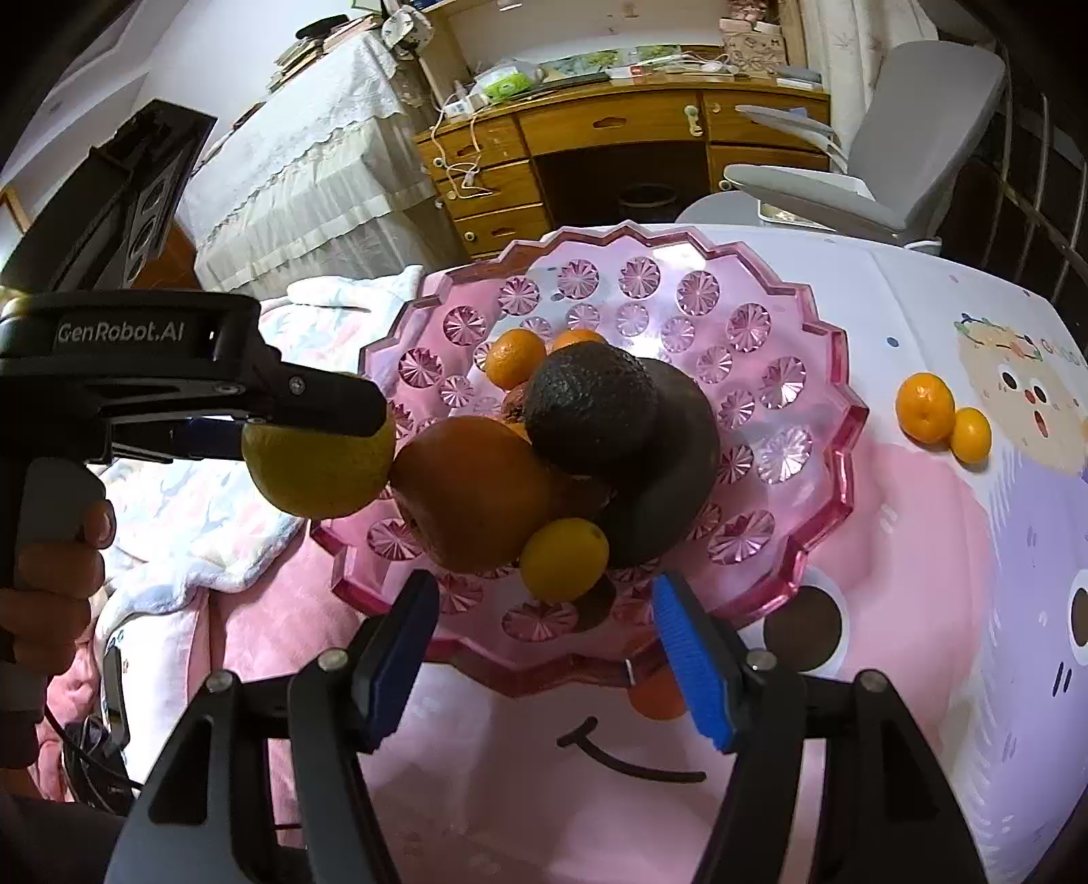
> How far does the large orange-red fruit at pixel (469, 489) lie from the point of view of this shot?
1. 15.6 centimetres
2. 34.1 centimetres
1
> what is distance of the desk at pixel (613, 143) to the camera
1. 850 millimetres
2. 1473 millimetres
1
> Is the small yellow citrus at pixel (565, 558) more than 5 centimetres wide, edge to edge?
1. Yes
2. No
2
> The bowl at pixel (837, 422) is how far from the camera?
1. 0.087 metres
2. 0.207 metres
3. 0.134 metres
3
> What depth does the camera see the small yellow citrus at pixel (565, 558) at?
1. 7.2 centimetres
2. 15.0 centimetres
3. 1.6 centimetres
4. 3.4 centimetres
2
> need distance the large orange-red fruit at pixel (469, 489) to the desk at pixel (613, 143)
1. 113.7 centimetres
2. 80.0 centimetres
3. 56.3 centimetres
1
